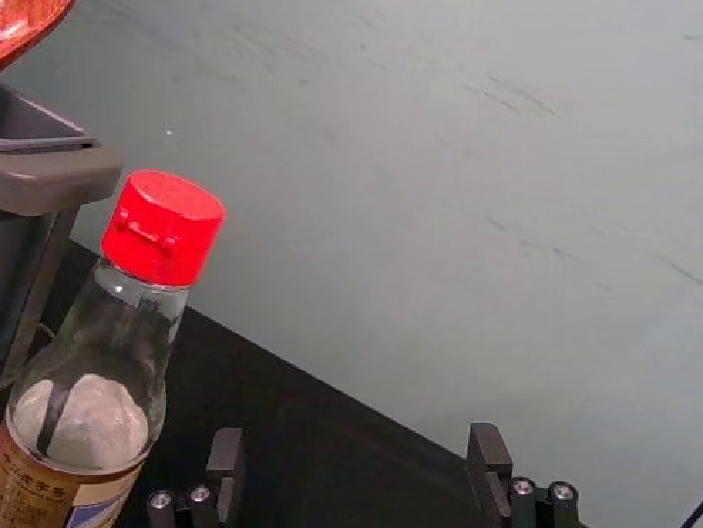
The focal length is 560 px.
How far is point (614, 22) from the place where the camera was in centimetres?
60.8

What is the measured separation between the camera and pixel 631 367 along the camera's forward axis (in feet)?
2.349

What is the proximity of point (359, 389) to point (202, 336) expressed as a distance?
0.404 metres

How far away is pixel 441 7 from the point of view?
0.626m

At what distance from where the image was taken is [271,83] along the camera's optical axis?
672 mm

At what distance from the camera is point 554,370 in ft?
2.402

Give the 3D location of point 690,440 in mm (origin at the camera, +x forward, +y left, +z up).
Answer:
(727, -420, -218)

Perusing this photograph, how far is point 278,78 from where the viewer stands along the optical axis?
26.35 inches

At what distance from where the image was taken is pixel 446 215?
27.33 inches

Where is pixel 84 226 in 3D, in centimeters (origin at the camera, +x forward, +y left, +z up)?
(75.7, 37.2, 5.2)

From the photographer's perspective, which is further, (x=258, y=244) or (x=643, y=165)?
(x=258, y=244)

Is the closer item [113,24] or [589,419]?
[113,24]

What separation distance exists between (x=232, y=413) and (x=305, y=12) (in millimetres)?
486

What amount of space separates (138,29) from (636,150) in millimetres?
610

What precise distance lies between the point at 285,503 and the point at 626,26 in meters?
0.590

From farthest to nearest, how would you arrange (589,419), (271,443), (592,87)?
(589,419), (592,87), (271,443)

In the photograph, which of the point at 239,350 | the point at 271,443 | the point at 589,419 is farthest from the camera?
the point at 589,419

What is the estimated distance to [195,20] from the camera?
0.660 m

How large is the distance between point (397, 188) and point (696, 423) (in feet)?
1.531

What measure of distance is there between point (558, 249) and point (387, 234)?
0.205 meters

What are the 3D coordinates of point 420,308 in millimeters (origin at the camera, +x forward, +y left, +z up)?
(733, -88, -56)

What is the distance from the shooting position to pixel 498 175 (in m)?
0.672
